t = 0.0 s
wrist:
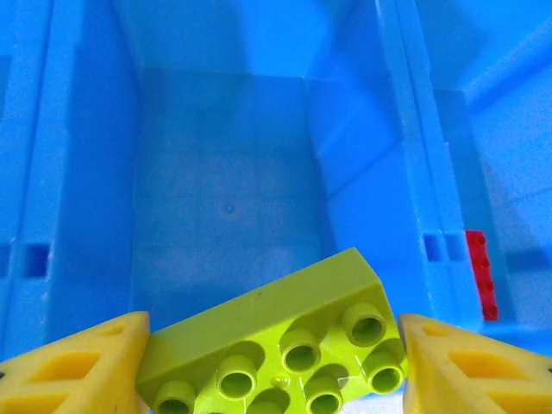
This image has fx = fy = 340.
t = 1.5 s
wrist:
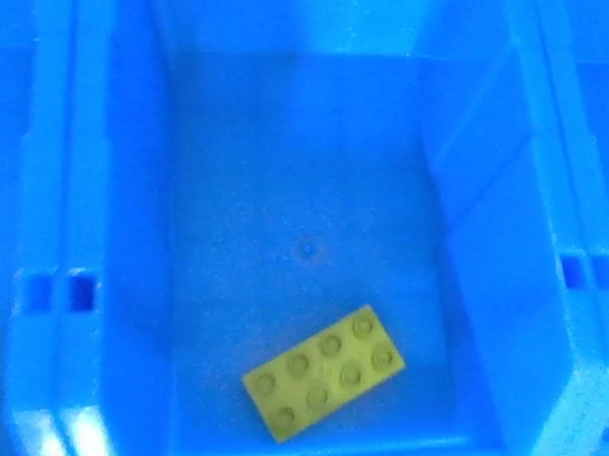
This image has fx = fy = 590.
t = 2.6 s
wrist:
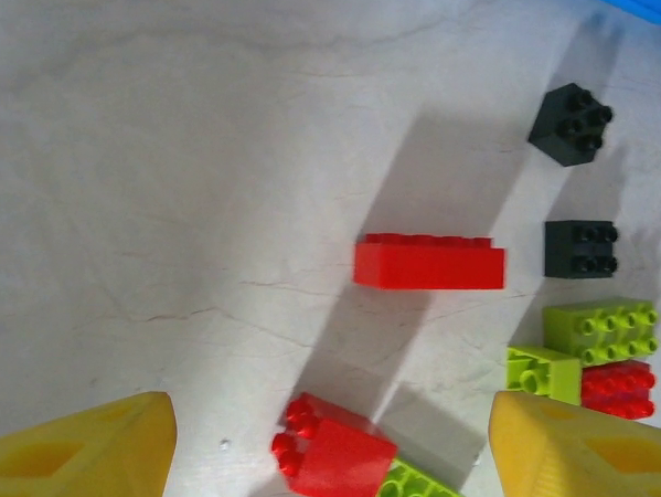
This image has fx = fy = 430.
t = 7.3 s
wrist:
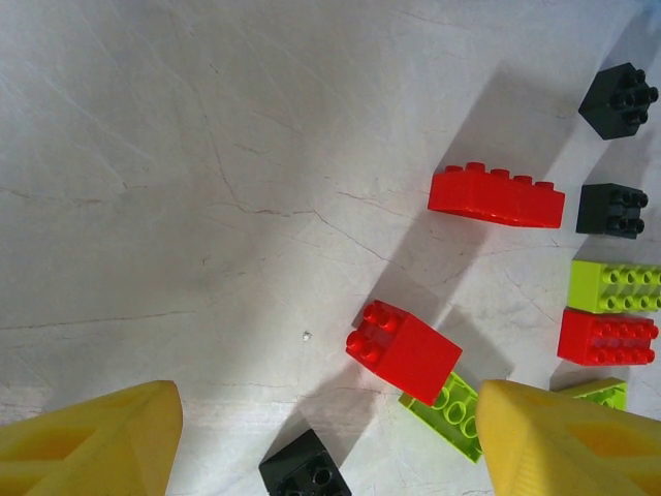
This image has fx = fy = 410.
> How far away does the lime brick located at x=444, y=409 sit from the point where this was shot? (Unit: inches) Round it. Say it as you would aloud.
nine inches
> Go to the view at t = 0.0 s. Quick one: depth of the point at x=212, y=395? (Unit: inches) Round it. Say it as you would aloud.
three inches
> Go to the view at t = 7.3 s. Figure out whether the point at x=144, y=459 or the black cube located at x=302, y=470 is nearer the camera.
the point at x=144, y=459
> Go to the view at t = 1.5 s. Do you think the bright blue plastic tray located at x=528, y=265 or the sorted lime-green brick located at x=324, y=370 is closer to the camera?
the bright blue plastic tray
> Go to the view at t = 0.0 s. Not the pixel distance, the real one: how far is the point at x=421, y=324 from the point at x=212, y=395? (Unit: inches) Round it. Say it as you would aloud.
two inches
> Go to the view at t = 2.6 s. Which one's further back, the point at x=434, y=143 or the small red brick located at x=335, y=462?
the point at x=434, y=143
